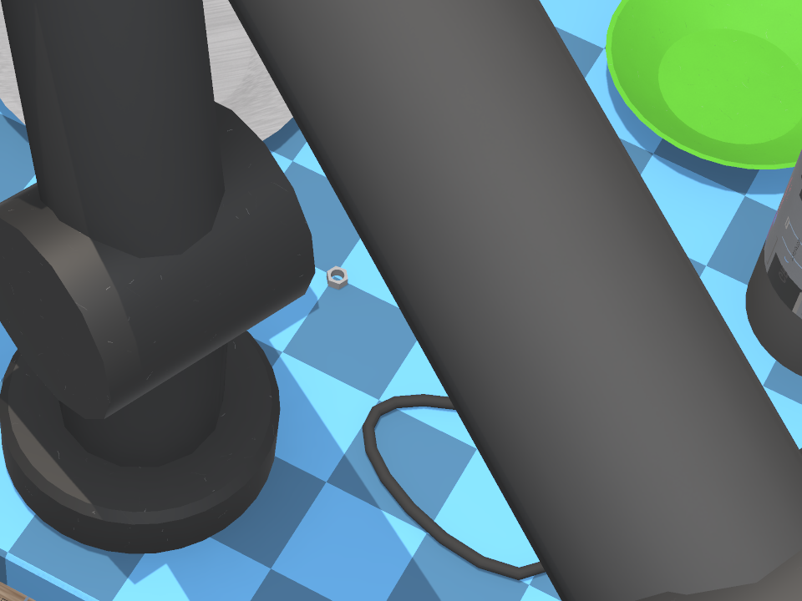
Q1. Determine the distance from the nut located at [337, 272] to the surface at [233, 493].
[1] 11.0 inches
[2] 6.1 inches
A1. 2

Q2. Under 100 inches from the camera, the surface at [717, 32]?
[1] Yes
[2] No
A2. 1

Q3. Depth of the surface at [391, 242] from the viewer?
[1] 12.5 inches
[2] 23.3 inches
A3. 2

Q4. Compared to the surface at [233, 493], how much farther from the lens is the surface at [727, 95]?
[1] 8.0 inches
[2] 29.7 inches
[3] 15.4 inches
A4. 1

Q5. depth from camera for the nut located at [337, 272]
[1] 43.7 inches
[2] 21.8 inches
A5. 1

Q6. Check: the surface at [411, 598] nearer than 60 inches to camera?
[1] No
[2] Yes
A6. 2

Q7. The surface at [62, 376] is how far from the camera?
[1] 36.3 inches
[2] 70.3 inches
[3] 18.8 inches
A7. 1

